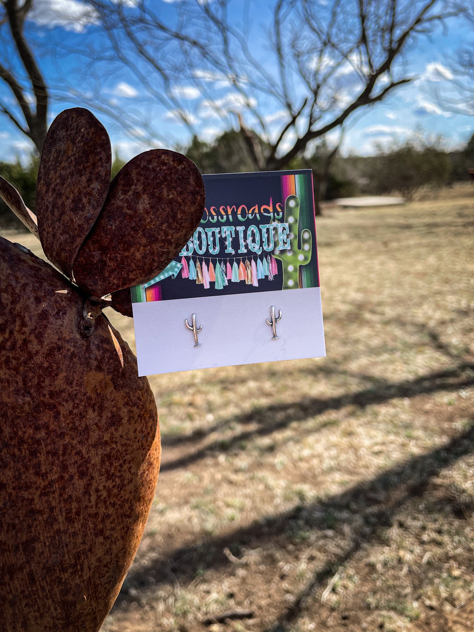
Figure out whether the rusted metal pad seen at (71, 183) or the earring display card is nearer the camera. the rusted metal pad
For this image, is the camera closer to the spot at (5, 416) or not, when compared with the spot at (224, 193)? yes
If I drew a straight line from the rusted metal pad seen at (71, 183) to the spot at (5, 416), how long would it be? ~64 mm
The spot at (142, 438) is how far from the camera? ~165 mm
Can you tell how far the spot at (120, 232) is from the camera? ~145 mm
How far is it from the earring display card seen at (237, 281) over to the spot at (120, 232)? ~42 mm
